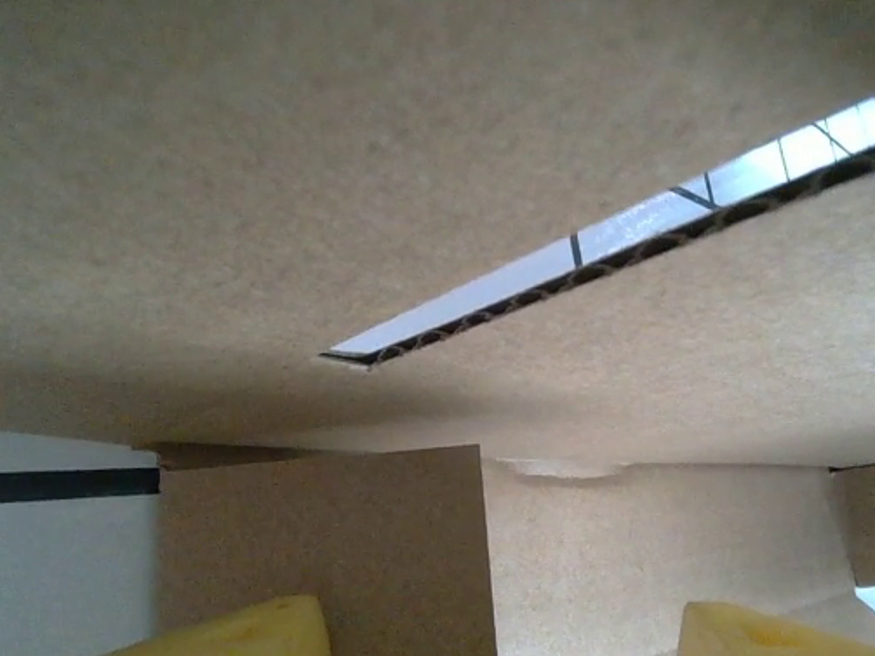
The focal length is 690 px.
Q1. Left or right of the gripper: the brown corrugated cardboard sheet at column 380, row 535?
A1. Easy: left.

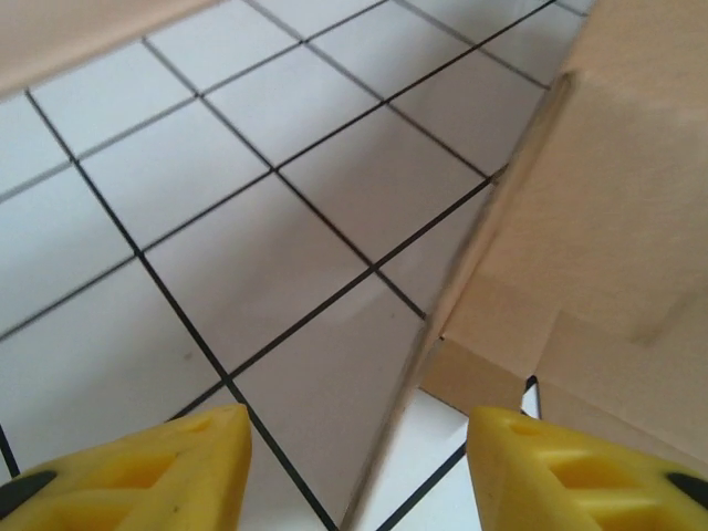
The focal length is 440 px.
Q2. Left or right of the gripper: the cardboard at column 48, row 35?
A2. Easy: left.

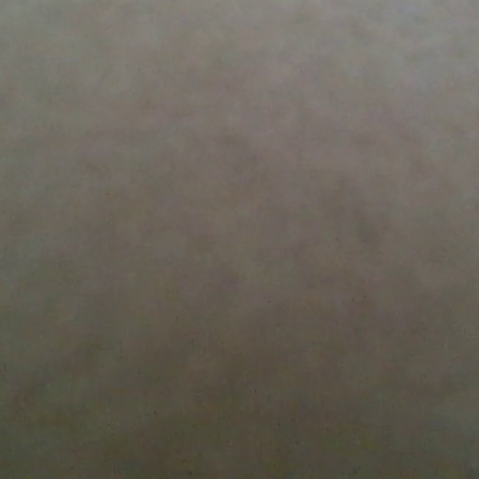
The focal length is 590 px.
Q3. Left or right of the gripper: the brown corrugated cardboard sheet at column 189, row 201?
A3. Easy: left.

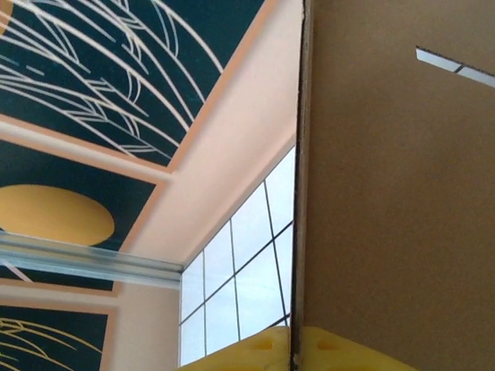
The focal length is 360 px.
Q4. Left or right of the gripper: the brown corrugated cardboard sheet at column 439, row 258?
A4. Easy: right.

